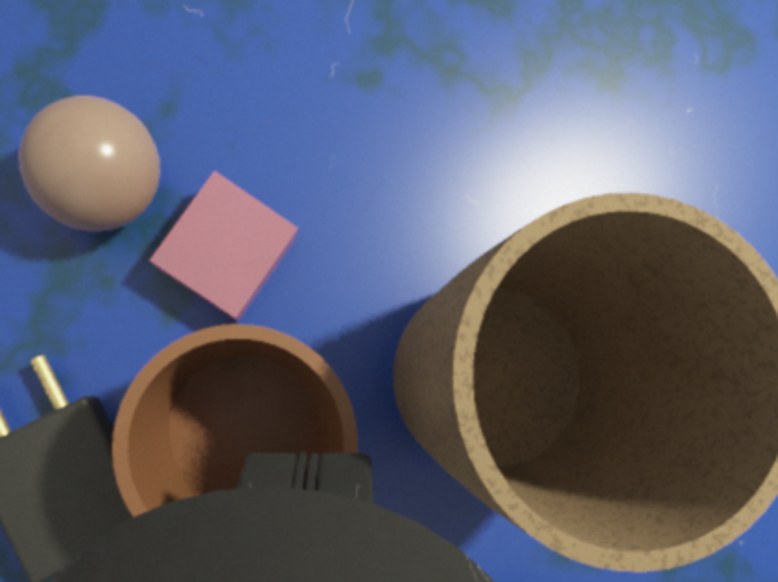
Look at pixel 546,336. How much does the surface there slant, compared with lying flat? 0°
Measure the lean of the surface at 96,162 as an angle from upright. 67°
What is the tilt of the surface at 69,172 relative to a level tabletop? 24°
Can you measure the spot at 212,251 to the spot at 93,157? 4.4 cm
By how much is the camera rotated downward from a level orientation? 77°
